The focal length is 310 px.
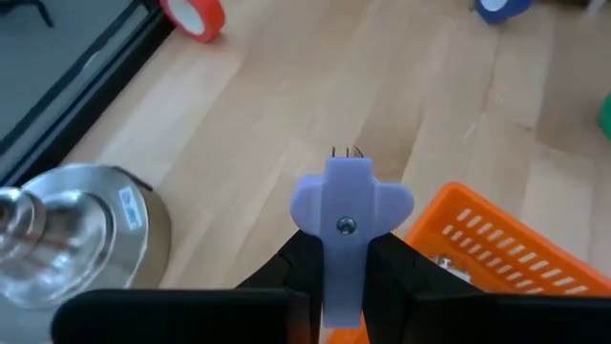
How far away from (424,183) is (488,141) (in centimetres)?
7.1

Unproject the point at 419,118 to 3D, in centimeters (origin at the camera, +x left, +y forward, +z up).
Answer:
(-10.0, 27.8, 5.1)

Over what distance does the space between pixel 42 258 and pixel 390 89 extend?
294 millimetres

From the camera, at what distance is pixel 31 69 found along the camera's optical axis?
1514 mm

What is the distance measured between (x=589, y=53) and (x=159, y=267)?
432 mm

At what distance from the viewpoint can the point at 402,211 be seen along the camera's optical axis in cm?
8.5

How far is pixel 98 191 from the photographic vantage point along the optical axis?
0.736 ft

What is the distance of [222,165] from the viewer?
26.9 centimetres

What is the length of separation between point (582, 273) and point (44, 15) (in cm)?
237.8

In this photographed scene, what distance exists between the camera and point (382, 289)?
73mm

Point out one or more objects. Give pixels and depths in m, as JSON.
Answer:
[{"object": "lavender staple remover", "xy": [345, 212], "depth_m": 0.085}, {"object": "basket", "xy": [510, 258], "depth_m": 0.195}]

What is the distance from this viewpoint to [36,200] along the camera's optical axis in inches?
7.12

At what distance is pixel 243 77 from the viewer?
1.018 feet

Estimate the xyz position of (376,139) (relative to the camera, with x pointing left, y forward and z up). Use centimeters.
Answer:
(-6.0, 27.2, 3.2)

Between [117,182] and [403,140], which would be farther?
[403,140]

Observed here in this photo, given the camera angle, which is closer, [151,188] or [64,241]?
[64,241]

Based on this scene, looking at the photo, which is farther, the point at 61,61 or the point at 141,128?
the point at 61,61

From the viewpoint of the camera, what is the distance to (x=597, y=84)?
0.283m
